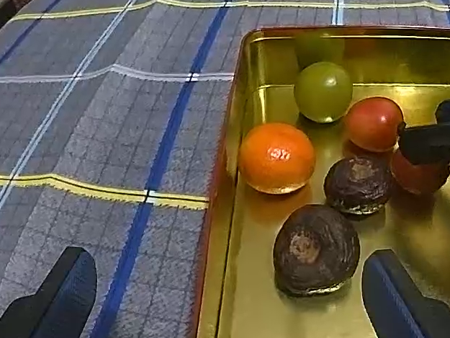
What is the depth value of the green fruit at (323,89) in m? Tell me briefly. Around 0.254 m.
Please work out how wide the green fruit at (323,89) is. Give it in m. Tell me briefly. The green fruit at (323,89): about 0.034 m.
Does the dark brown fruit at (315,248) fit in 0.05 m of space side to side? Yep
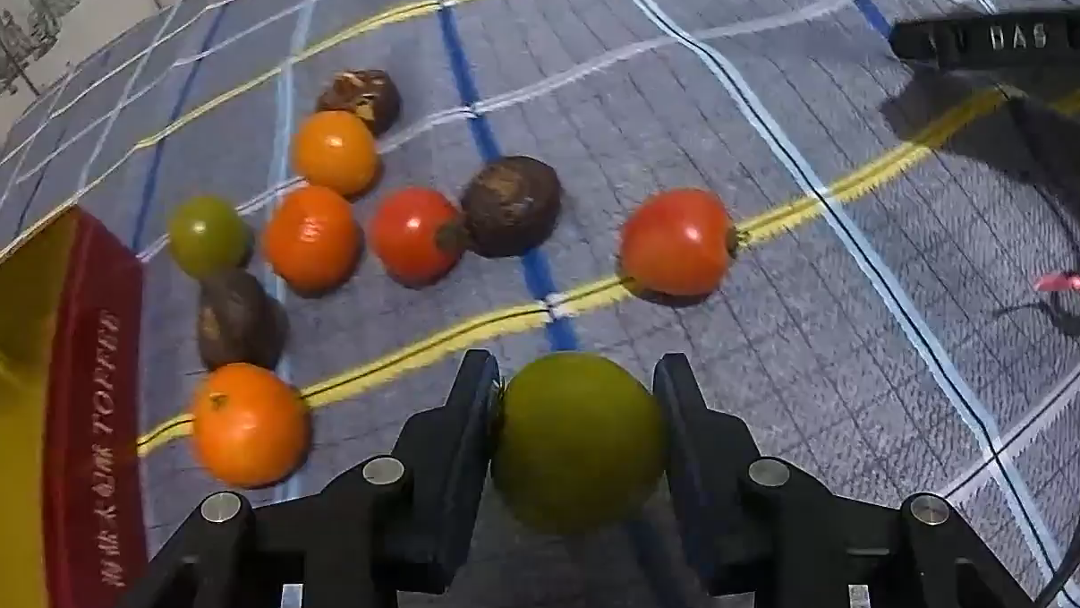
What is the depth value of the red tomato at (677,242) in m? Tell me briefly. Around 0.154 m.
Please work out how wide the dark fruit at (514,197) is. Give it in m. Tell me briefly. The dark fruit at (514,197): about 0.032 m.
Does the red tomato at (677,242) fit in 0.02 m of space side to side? Nope
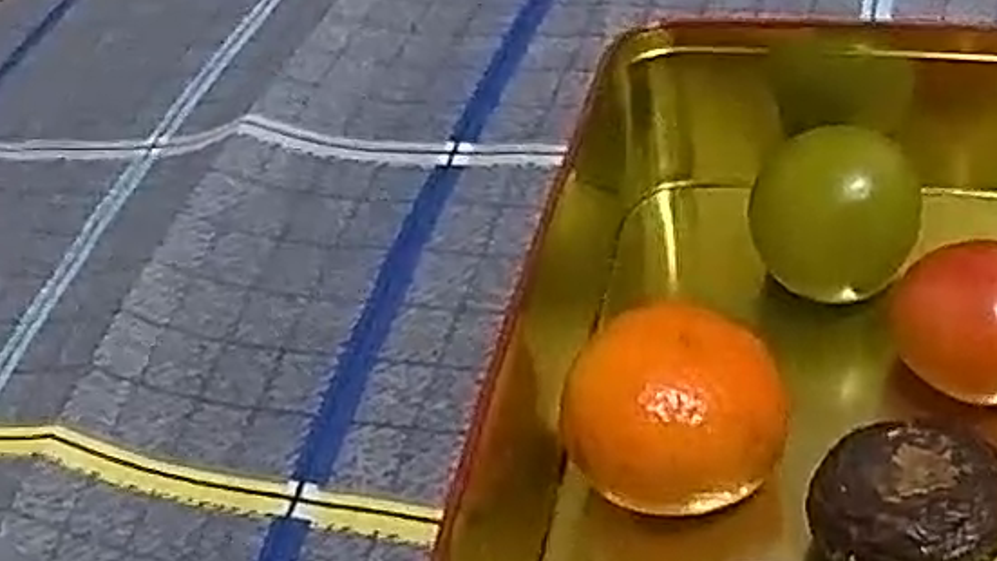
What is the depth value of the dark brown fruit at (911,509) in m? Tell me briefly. Around 0.179 m.
